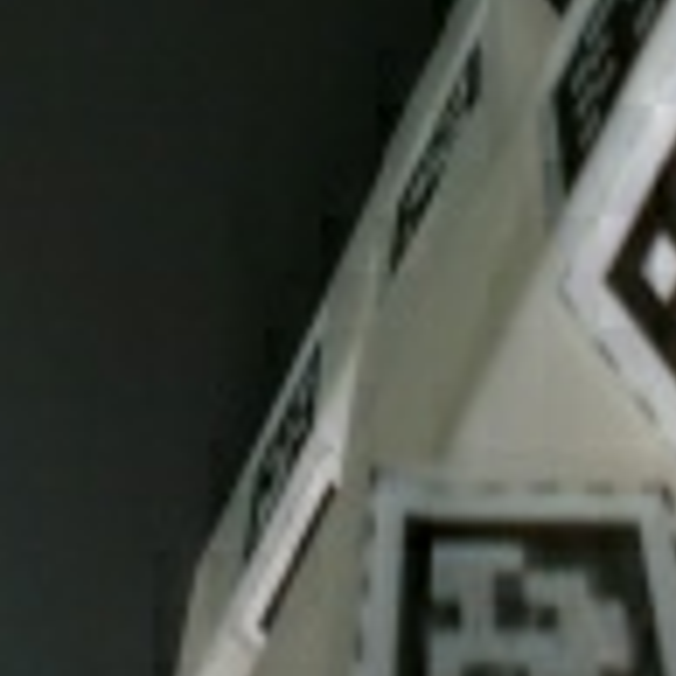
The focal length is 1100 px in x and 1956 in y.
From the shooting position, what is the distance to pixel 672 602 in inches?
2.96

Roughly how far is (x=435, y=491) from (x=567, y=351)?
0.044 ft

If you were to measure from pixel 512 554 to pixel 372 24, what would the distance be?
0.362ft

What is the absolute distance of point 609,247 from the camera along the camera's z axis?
9.1 centimetres

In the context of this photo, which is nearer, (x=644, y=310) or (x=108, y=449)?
(x=644, y=310)

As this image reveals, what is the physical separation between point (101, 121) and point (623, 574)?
140 millimetres

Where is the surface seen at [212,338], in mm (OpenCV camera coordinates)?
(-23, 0, 208)

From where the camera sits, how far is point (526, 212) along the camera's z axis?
93mm

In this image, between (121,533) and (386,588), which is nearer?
(386,588)

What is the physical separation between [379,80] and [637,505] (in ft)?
0.354

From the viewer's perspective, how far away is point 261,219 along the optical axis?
0.202 meters

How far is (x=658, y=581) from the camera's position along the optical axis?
0.253 ft

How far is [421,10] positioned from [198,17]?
39 mm

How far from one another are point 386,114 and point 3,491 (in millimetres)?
87

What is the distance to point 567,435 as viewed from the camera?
9.5 centimetres

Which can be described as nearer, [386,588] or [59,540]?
[386,588]

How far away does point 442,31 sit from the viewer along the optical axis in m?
0.188

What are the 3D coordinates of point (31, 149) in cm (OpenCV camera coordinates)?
(-5.5, -1.9, 20.4)

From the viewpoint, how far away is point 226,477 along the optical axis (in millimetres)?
214

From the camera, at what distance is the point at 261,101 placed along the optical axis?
196 mm

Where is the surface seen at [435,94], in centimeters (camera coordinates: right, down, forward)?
(1.6, -2.3, 18.1)
